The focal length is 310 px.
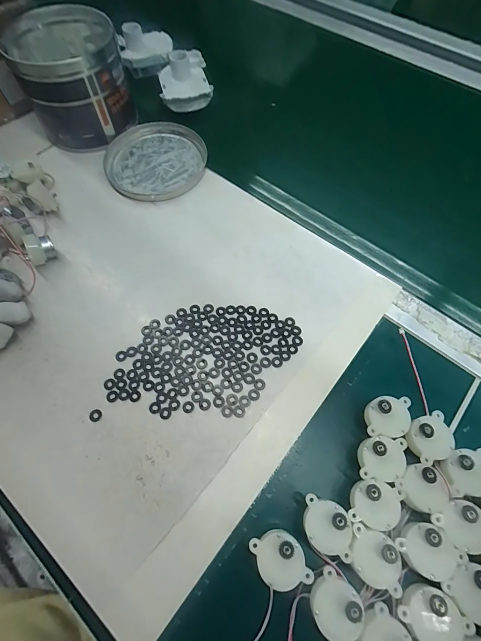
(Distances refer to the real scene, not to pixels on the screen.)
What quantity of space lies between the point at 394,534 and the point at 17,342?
35.9 centimetres

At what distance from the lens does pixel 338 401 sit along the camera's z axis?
0.280m

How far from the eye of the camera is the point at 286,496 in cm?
25.0

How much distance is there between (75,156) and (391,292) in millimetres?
427

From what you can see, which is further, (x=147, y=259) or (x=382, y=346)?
(x=147, y=259)

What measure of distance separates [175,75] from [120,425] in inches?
17.97

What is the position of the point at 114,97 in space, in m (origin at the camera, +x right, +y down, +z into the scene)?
(-0.152, -0.270, 0.364)

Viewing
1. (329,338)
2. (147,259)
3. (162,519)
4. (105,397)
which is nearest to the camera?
(162,519)

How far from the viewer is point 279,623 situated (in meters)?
0.213

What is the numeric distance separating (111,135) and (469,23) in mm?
929

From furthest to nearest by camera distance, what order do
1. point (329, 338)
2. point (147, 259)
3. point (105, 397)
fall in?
1. point (147, 259)
2. point (329, 338)
3. point (105, 397)

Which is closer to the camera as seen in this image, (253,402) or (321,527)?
(321,527)

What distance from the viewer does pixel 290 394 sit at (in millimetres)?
280

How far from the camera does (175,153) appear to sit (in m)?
0.406

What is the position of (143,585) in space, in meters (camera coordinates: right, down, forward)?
(-0.071, 0.193, 0.222)

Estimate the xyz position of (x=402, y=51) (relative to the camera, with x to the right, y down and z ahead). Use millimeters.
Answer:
(281, -468, 542)

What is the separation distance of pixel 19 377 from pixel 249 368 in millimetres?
214

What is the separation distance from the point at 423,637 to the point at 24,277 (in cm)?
44.1

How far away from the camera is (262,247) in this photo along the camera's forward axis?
1.155ft

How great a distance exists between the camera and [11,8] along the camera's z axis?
0.342 metres

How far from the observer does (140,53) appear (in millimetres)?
457

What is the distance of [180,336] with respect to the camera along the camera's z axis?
30.1 centimetres
